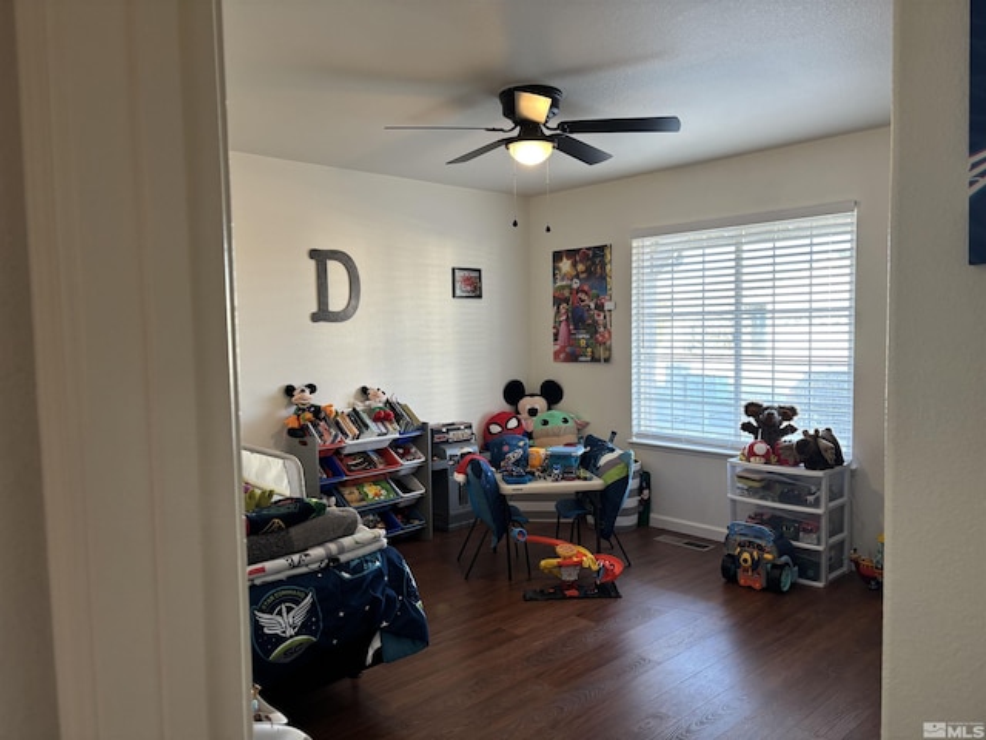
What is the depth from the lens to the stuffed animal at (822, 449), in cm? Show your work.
Edge pixels: (794, 449), (841, 449)
Physical size across the line of sight ≈ 27.9 cm
Apparent size = 841 - 794 = 47 px
Focal length ≈ 710 px
Depth = focal length * physical size / apparent size = 710 * 27.9 / 47 = 421.5 cm
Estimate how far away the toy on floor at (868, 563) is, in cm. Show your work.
Edge pixels: (880, 533), (878, 589)
Physical size across the line of sight ≈ 32.6 cm
Apparent size = sqrt((880 - 878)^2 + (589 - 533)^2) = 56 px
Depth = focal length * physical size / apparent size = 710 * 32.6 / 56 = 413.3 cm
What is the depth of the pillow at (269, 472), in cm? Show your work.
Edge pixels: (242, 450), (291, 494)
Physical size across the line of sight ≈ 33.4 cm
Apparent size = sqrt((291 - 242)^2 + (494 - 450)^2) = 66 px
Depth = focal length * physical size / apparent size = 710 * 33.4 / 66 = 359.3 cm
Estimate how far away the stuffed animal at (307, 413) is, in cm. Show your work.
Edge pixels: (302, 384), (302, 437)
Physical size across the line of sight ≈ 35.0 cm
Apparent size = 437 - 384 = 53 px
Depth = focal length * physical size / apparent size = 710 * 35.0 / 53 = 468.9 cm
